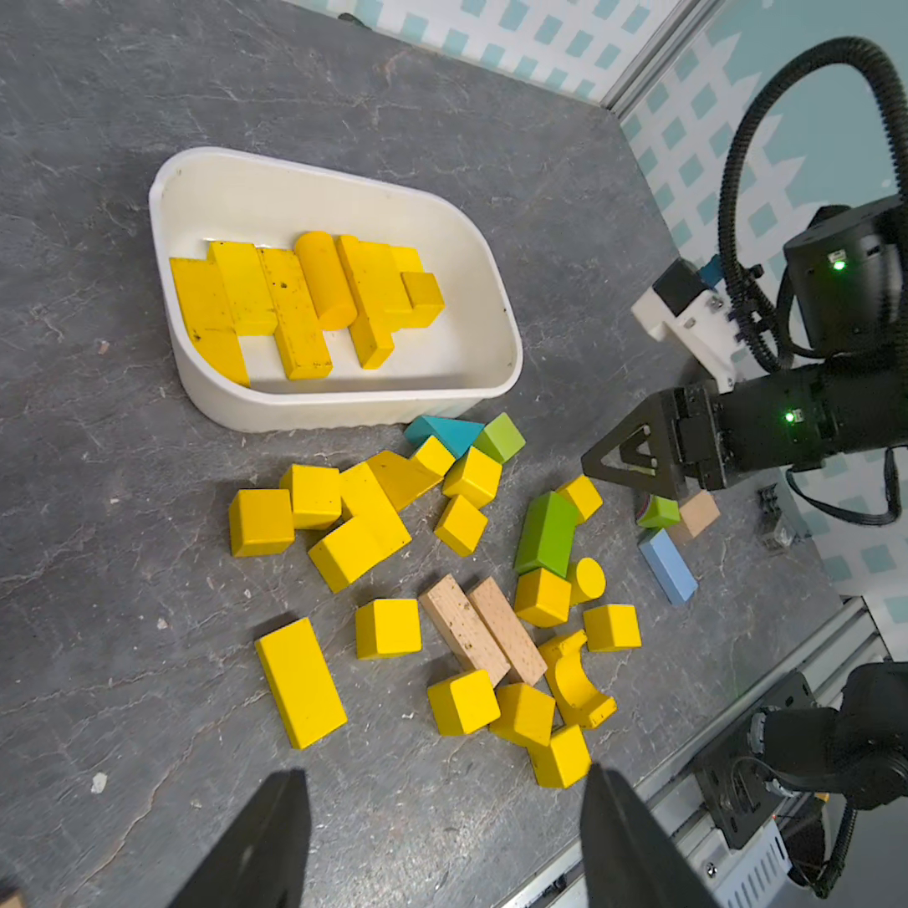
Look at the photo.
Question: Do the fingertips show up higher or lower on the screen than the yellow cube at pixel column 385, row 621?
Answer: Lower.

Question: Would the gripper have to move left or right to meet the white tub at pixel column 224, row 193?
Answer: Left.

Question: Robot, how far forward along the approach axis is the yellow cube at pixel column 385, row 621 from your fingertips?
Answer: Approximately 20.1 cm.

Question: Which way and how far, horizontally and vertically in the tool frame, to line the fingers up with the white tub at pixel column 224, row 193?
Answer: Left: 13.8 cm, up: 8.4 cm.

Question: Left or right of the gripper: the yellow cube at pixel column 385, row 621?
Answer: Left.

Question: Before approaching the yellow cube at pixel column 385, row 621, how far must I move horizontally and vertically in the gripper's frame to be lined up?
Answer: Left: 3.2 cm, down: 12.9 cm.

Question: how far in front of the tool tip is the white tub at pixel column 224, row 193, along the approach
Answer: Approximately 33.7 cm.

